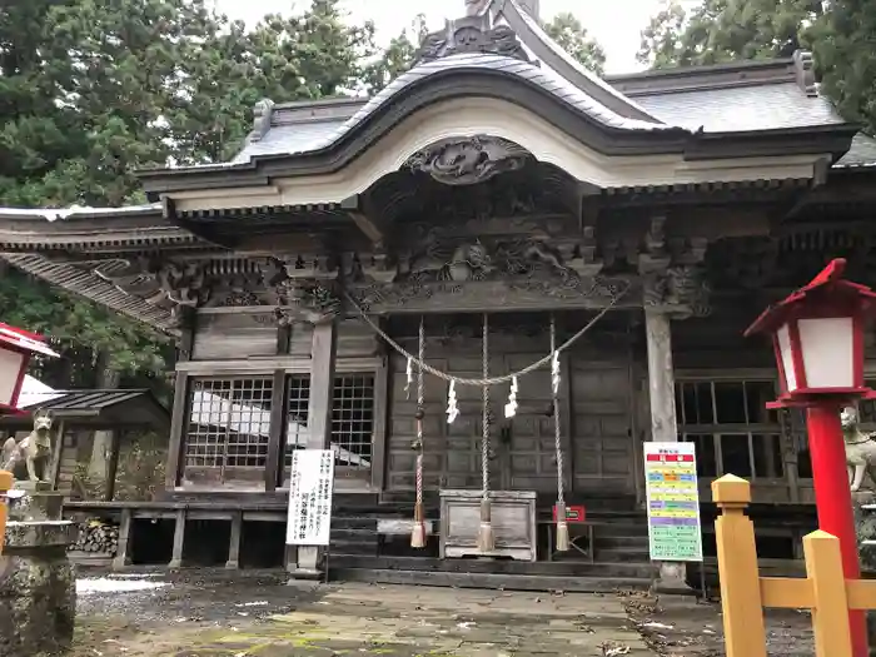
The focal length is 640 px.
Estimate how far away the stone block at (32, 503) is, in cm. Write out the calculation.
Edge pixels: (9, 500), (63, 500)
Actual size ≈ 38.4 cm
Size in the image = 63 - 9 = 54 px
Depth = focal length · actual size / size in the image = 640 · 38.4 / 54 = 455.1 cm
